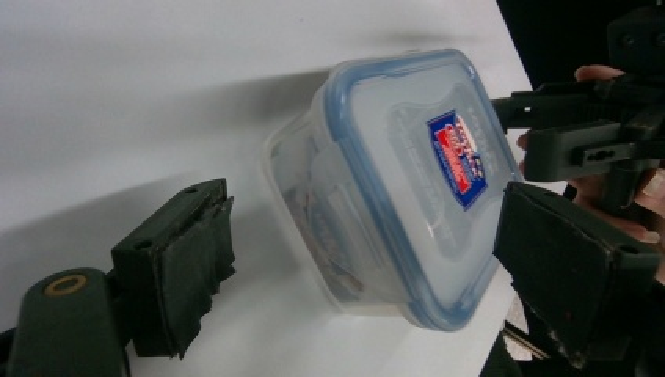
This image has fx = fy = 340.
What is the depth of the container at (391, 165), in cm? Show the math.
Physical size ≈ 9.3 cm
Edge pixels: (342, 63), (469, 318)
Size in the image = √((469 − 342)² + (318 − 63)²) = 285 px
Depth = focal length × physical size ÷ size in the image = 340 × 9.3 ÷ 285 = 11.1 cm
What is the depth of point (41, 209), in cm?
8.6
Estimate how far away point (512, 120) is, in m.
0.23
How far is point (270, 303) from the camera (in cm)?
12.2
